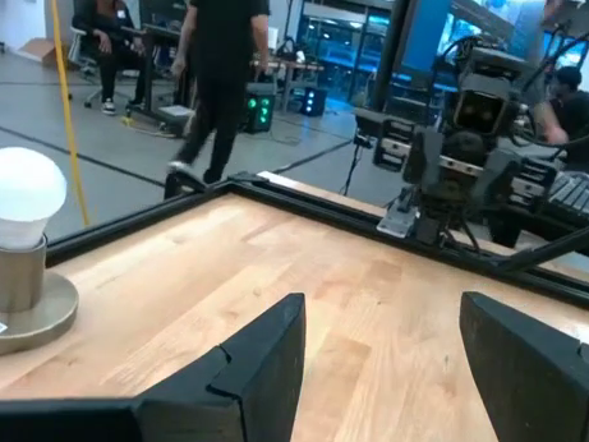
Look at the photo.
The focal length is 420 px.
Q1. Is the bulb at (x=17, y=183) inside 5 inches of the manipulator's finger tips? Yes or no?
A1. No

